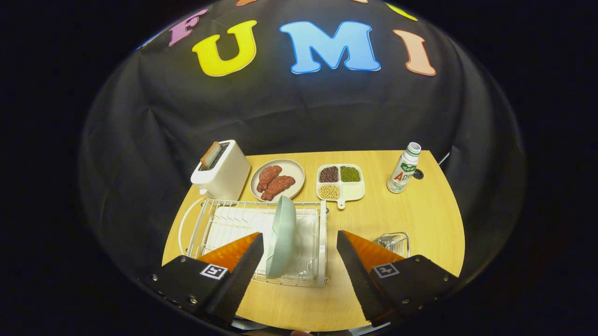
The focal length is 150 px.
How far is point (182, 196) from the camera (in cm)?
75.2
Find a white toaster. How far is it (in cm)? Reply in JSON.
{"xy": [218, 178], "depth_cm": 41.8}
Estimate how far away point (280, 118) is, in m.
0.60
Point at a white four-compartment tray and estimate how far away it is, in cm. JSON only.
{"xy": [353, 188], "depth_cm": 46.5}
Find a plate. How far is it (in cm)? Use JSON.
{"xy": [291, 167], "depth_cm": 57.7}
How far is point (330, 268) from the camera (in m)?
0.31
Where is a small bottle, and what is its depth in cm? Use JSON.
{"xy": [402, 175], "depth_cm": 37.0}
